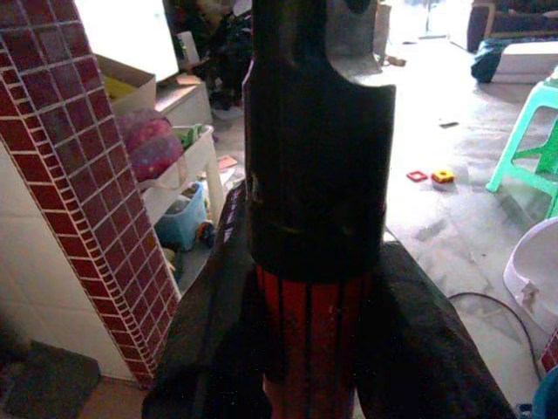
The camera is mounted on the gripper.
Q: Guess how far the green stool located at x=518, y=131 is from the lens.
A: Around 116.0 cm.
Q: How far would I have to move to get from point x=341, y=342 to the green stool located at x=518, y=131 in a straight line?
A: Around 137.0 cm.
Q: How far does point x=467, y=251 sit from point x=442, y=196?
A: Around 30.3 cm.
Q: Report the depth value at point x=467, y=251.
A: Around 105.2 cm.
